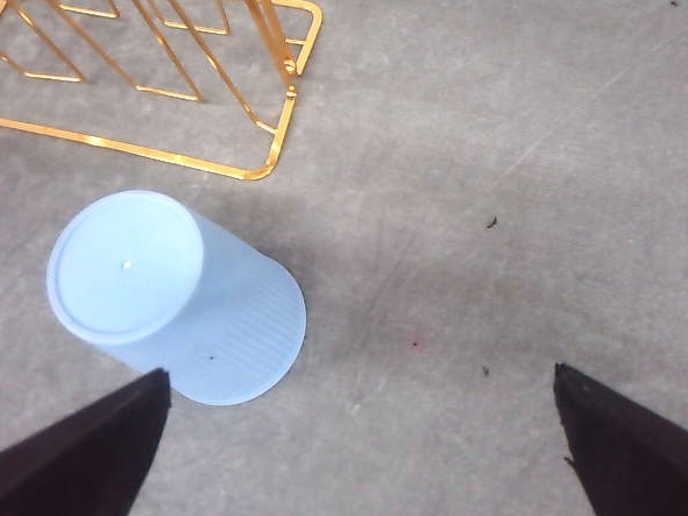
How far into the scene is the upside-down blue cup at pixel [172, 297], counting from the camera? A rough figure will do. About 18 centimetres
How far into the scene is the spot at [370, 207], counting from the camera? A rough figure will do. About 30 centimetres
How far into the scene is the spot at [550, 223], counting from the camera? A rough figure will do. About 28 centimetres
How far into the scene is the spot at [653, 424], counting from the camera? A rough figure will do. About 9 centimetres
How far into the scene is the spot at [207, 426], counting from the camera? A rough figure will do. About 27 centimetres
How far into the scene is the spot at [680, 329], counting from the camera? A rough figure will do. About 26 centimetres
